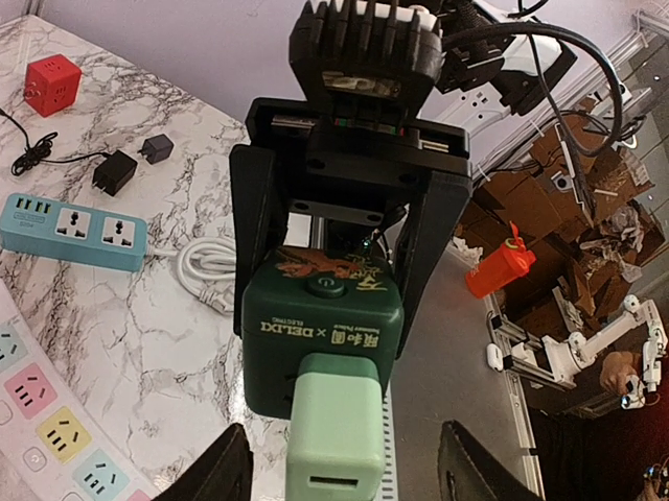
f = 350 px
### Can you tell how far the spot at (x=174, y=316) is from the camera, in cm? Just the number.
33.2

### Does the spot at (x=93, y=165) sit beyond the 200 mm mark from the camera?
yes

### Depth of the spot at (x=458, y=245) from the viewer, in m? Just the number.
0.910

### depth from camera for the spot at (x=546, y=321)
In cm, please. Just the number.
249.7

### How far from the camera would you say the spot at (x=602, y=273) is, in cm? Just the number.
273.0

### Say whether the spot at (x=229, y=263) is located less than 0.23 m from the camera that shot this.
no

